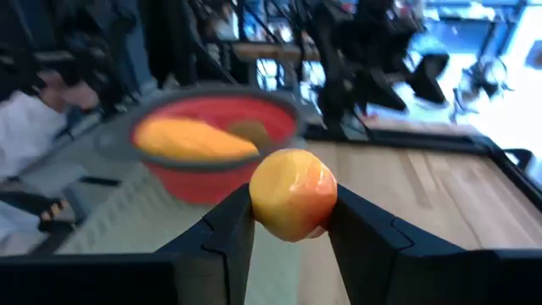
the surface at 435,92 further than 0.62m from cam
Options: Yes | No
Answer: No
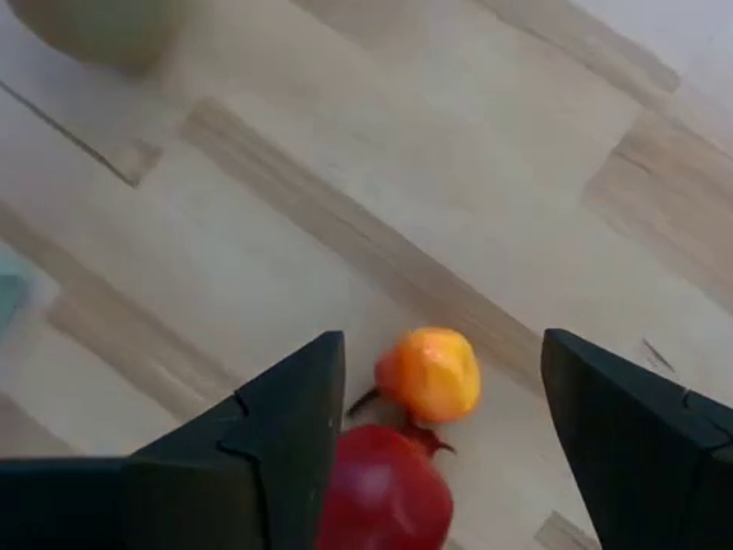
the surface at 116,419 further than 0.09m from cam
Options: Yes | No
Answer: Yes
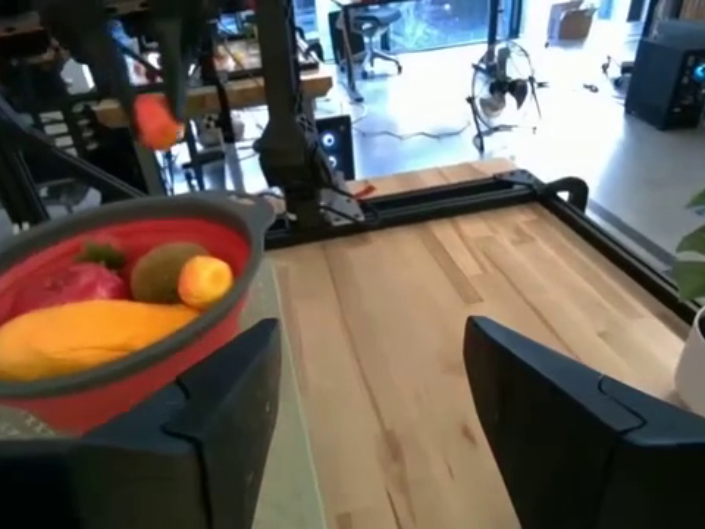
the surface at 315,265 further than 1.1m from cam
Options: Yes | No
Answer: No
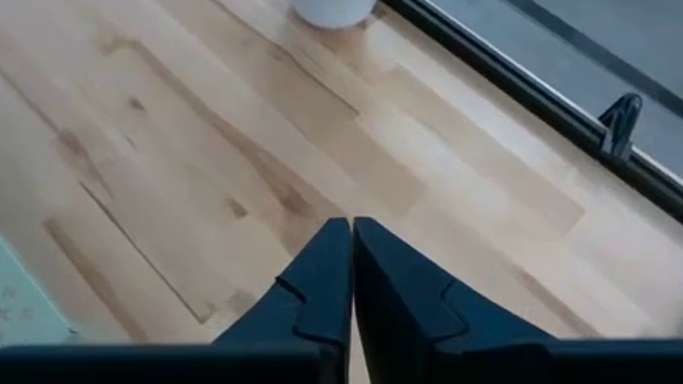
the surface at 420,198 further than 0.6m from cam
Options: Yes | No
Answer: No
